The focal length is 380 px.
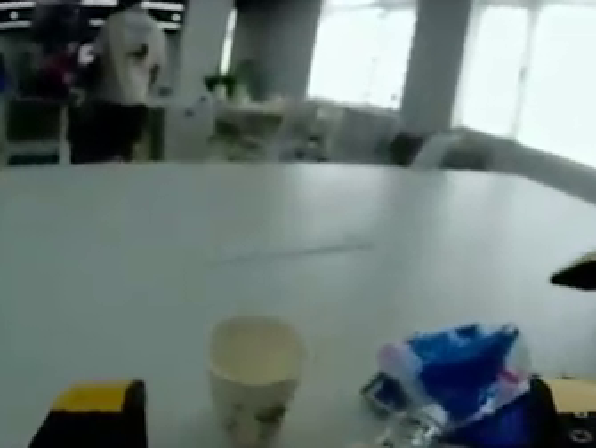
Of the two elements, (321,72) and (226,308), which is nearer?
(226,308)

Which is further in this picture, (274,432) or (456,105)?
(456,105)

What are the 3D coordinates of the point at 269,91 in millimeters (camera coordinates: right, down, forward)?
(-463, -2029, 5560)

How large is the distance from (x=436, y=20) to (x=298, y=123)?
158.0cm

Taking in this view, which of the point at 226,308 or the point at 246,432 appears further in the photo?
the point at 226,308

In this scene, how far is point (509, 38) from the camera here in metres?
2.26

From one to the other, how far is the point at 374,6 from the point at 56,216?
12.992 ft

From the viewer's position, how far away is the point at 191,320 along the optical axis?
379mm

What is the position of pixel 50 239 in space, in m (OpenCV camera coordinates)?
(-0.383, 0.023, 0.492)

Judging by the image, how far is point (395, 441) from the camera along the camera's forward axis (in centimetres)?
22.5

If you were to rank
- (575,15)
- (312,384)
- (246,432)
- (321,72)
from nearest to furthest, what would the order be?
(246,432) < (312,384) < (575,15) < (321,72)

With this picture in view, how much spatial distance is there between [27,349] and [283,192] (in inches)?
26.53

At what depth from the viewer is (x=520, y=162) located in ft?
7.67

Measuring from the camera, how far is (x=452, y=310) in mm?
459

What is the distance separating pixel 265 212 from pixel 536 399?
0.66 m

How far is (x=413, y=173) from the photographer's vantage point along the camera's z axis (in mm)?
1371

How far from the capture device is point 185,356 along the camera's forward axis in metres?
0.33

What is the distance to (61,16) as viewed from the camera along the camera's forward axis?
89.26 inches

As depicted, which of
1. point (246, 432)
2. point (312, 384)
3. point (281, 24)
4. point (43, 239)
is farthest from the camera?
point (281, 24)

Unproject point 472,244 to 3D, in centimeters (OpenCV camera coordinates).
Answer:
(35.3, 4.2, 71.0)

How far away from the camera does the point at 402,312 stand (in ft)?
1.46

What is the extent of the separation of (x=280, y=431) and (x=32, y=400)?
8.19 inches

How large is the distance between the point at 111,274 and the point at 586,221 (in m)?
1.46
